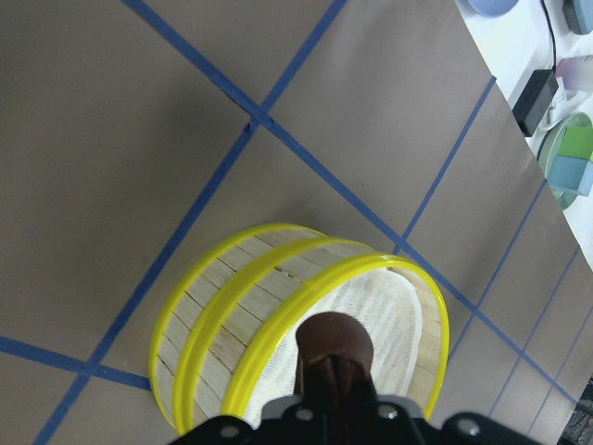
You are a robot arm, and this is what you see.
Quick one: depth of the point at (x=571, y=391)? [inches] I'd say 40.3 inches.
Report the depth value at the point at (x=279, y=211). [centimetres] 39.0 centimetres or so.
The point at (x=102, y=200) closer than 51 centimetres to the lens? Yes
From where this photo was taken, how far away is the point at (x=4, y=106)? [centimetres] I'd estimate 25.4 centimetres.
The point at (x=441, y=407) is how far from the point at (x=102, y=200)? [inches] 23.4 inches
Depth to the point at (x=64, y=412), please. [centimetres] 32.0 centimetres, roughly.
